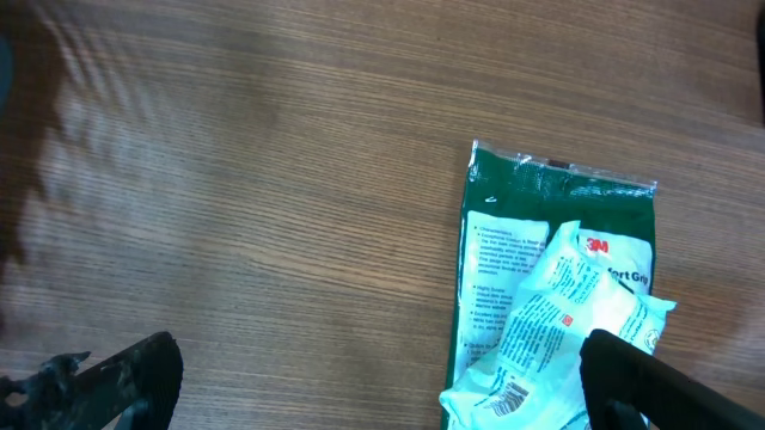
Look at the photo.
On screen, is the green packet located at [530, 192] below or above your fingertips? above
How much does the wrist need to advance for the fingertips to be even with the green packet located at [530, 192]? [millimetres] 157 millimetres
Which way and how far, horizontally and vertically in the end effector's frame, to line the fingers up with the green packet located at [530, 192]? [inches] right 3.7 inches, then down 0.9 inches
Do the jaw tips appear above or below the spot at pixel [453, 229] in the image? below
